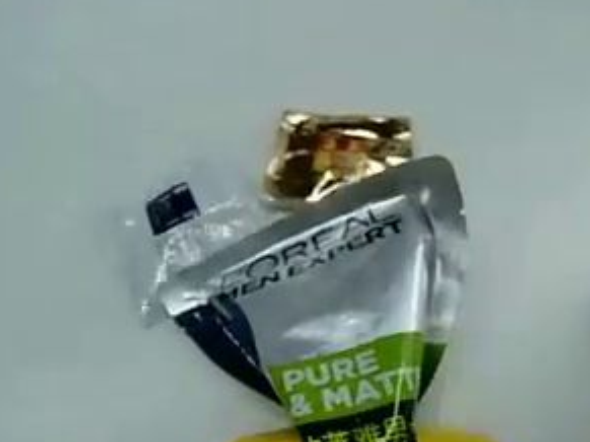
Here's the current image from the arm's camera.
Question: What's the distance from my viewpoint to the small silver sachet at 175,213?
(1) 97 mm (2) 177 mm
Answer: (2) 177 mm

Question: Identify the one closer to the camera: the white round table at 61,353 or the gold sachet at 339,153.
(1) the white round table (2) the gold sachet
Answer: (1) the white round table

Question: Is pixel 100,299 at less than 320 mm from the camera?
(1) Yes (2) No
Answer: (1) Yes

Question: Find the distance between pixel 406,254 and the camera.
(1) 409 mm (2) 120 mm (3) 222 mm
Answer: (2) 120 mm

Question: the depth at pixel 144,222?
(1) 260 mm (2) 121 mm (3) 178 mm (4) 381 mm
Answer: (3) 178 mm

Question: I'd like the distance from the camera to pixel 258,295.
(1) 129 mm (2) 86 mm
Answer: (1) 129 mm

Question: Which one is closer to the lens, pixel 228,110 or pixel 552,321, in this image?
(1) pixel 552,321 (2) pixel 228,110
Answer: (1) pixel 552,321

